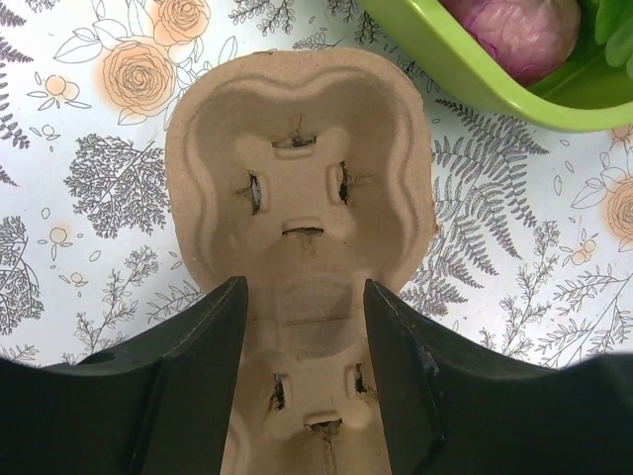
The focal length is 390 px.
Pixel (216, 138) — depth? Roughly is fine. about 17 cm
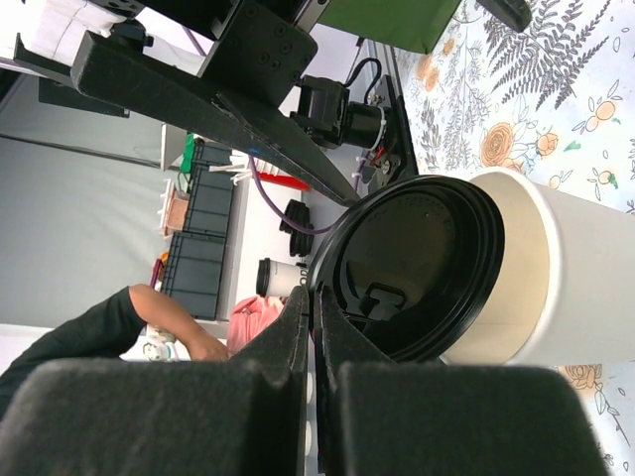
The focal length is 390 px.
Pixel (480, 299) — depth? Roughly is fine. about 16 cm
